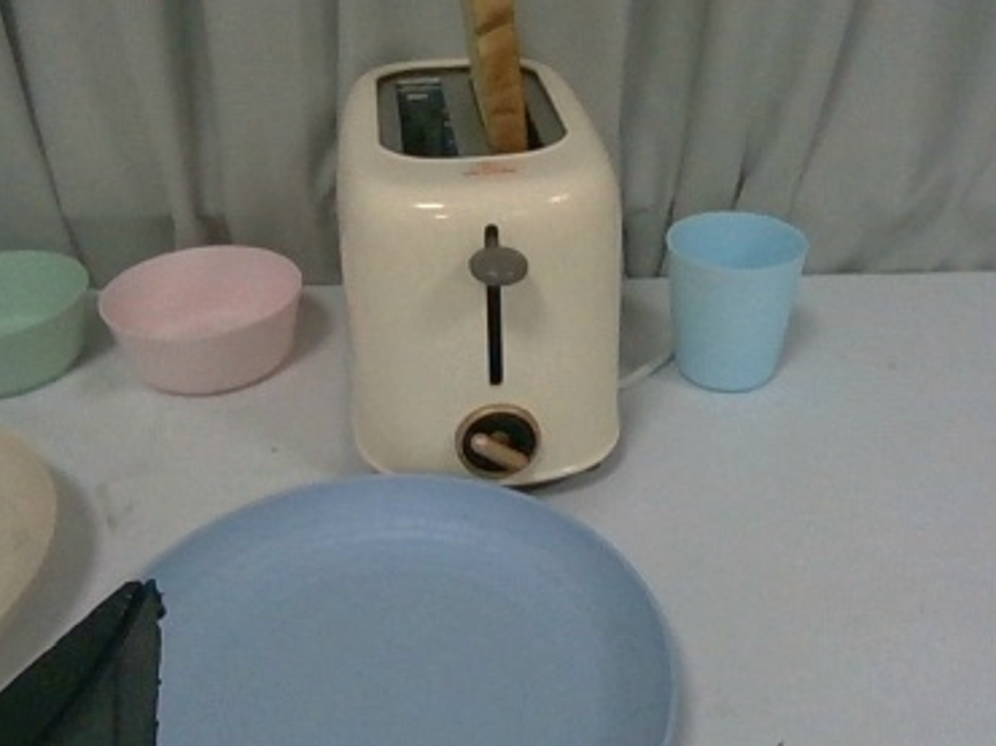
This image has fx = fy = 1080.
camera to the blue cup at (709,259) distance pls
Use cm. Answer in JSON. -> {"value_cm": 62.2}
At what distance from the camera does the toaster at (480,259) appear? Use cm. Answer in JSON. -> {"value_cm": 44.4}
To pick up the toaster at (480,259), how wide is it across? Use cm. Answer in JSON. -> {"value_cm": 12.6}
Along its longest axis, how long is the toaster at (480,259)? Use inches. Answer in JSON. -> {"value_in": 7.5}
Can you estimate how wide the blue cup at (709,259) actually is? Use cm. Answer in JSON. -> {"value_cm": 6.4}
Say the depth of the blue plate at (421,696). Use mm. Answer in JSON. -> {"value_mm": 416}
